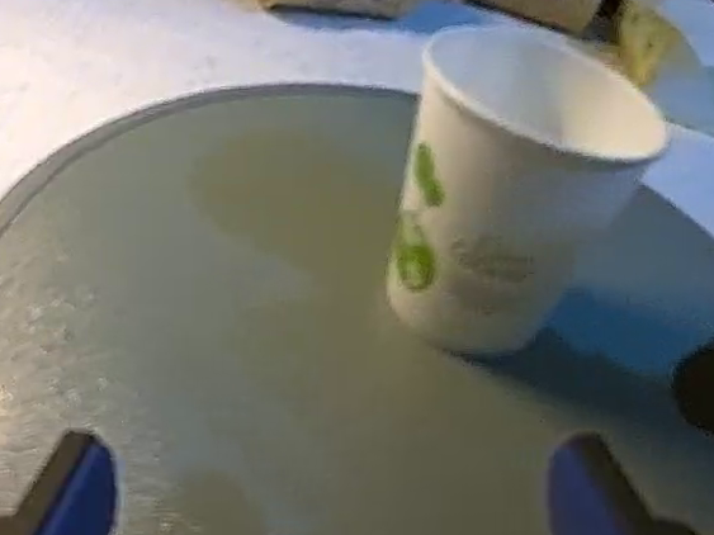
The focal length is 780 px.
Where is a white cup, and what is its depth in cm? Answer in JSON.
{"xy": [532, 145], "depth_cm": 17.8}
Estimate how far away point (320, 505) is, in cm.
18.5
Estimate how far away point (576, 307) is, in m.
0.265
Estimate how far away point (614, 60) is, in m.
0.467
